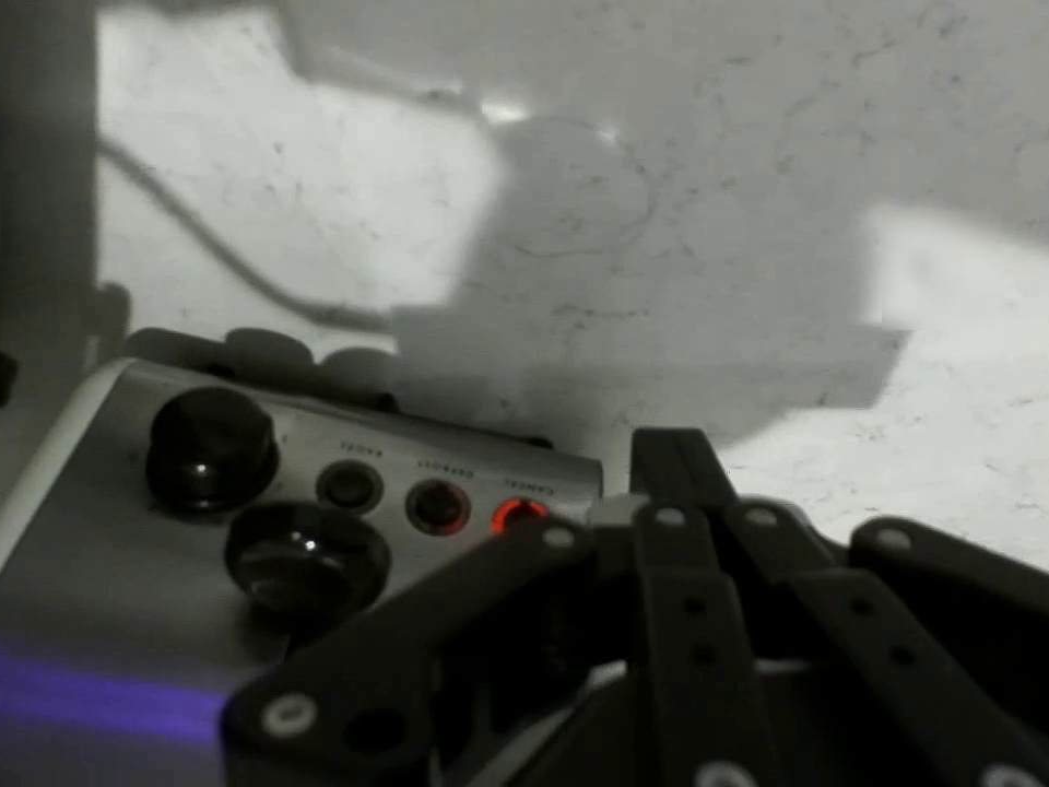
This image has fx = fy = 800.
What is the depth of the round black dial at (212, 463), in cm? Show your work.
True size: about 3.0 cm
Edge pixels: (212, 387), (212, 515)
Size in pixels = 515 - 387 = 128 px
Distance = focal length * true size / size in pixels = 800 * 3.0 / 128 = 18.8 cm
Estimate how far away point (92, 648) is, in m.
0.16
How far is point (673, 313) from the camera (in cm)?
20.9
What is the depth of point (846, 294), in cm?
19.8
